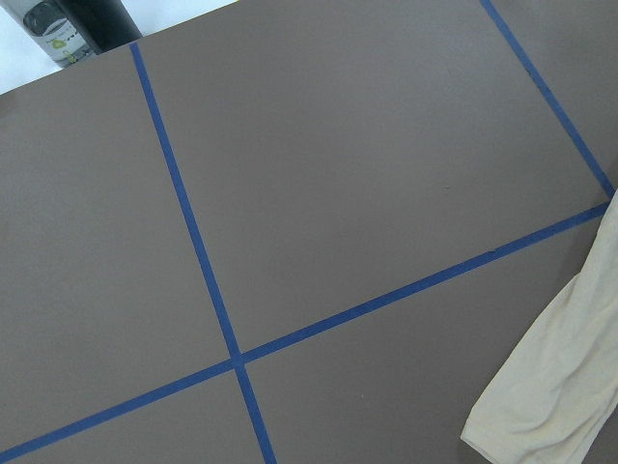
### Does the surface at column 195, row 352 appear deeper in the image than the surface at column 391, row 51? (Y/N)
N

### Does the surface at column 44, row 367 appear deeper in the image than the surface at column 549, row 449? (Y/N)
Y

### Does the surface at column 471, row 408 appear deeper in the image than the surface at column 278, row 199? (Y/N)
N

